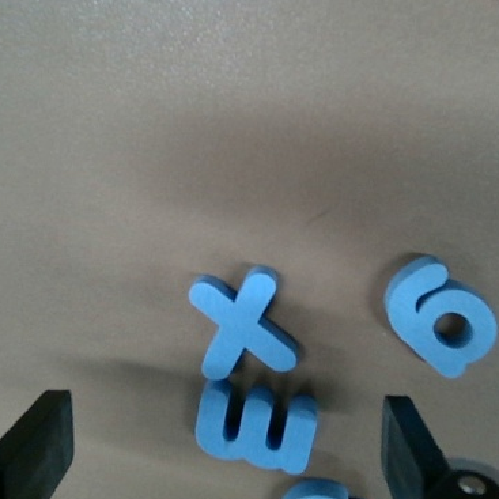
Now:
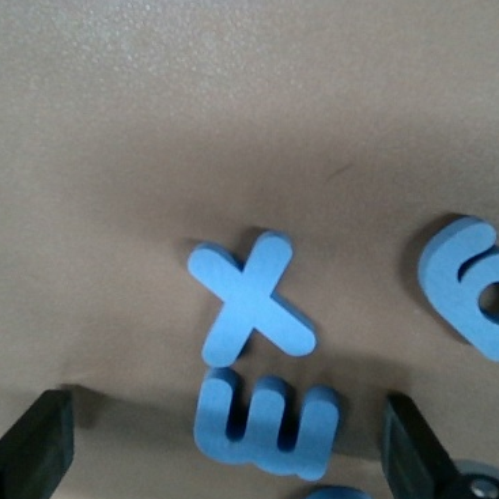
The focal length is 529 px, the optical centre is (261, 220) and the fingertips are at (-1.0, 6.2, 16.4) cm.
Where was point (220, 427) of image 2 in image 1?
[217, 430]
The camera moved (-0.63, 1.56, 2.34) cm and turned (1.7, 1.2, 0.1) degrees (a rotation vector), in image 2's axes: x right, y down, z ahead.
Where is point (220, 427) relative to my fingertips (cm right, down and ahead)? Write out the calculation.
Match in image 1: (217, 430)
Lens distortion: small
Without the rotation = (217, 430) rotated by (-1.7, -1.2, -0.1) degrees = (206, 449)
Parallax in y = 449 - 427 = 22 px
Pixels from centre = 449 - 220 = 229 px
Depth = (focal length × move down - pixels from centre × move ahead) / parallax = (529 × 1.56 - 229 × 2.34) / 22 = (825.24 - 535.86) / 22 = 289.38 / 22 = 13.2 cm
Right of the camera = (x - centre x) × depth / focal length = (220 - 261) × 13.2 / 529 = -1.0 cm
Down from the camera = (y - centre y) × depth / focal length = (427 - 220) × 13.2 / 529 = 5.2 cm
From the fingertips = (right, down, depth) - fingertips = (-1.0, 5.2, 13.2) - (-1.0, 6.2, 16.4) = (0.0, -1.0, -3.2) cm
Would closing now pinch that exact spot? maybe
